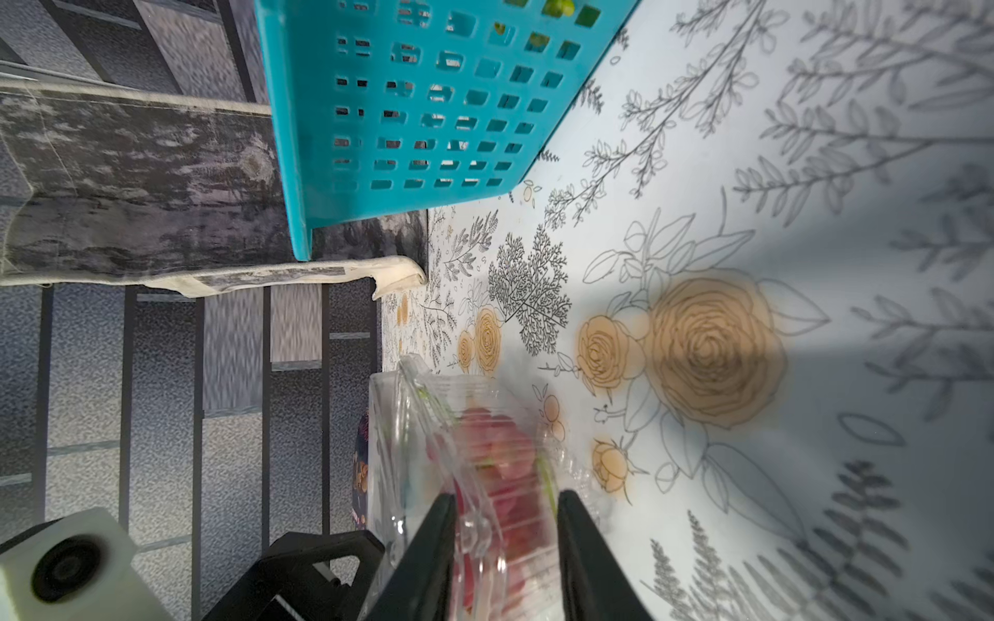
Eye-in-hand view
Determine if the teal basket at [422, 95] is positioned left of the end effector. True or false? true
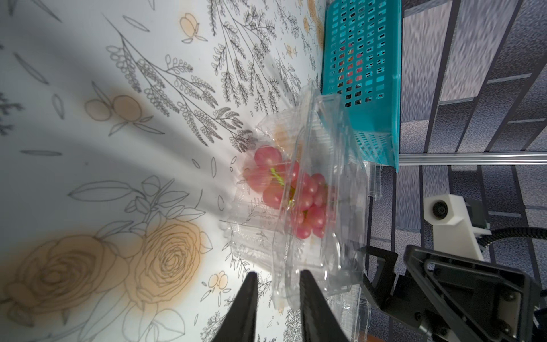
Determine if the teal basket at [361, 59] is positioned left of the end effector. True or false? false
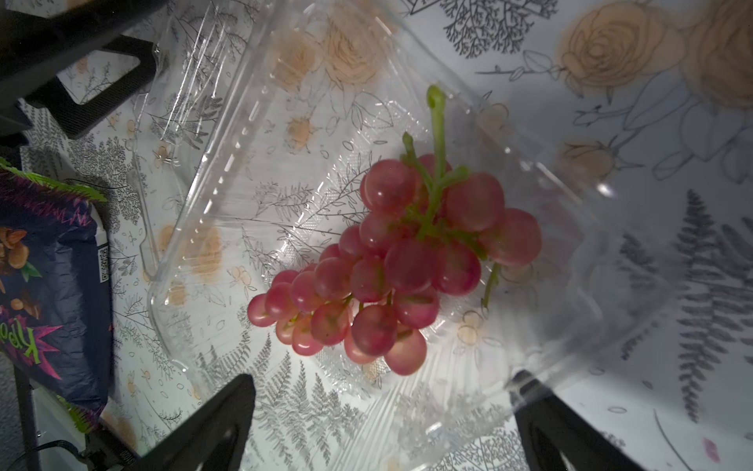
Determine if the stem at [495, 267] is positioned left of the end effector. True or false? false
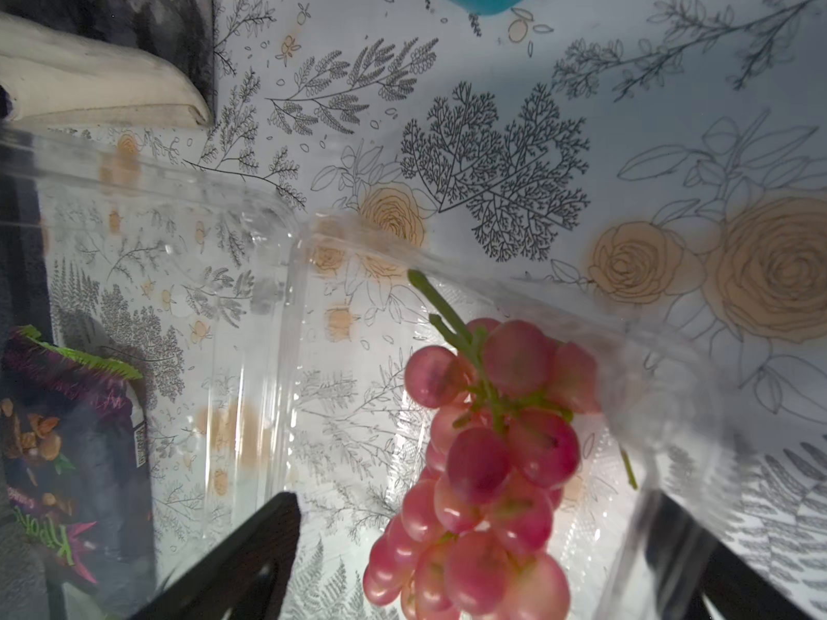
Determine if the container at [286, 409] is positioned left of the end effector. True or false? true
